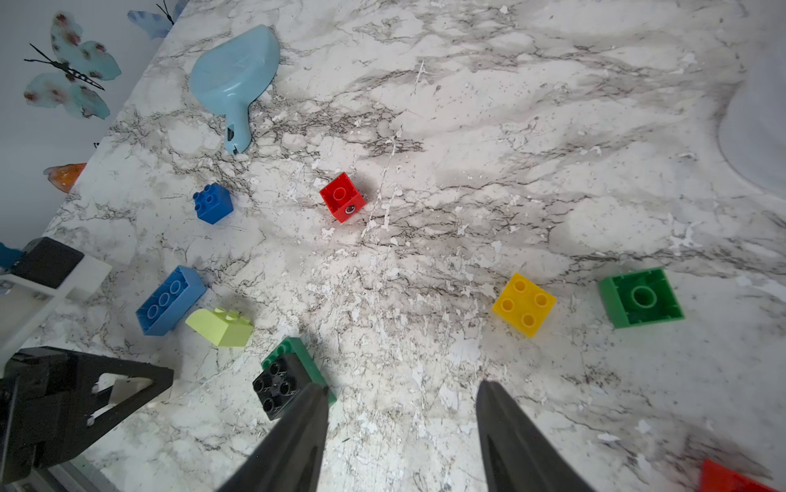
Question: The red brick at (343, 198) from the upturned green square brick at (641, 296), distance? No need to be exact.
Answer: I'd say 24 centimetres.

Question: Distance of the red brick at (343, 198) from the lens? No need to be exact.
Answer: 26 centimetres.

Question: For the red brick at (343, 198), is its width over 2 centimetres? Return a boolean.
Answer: True

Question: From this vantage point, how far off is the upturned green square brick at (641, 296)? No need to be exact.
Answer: Approximately 18 centimetres.

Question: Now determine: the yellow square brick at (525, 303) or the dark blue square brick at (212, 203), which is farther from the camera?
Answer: The dark blue square brick, by depth.

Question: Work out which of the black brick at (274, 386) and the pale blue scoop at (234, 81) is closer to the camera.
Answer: It looks like the black brick is nearer.

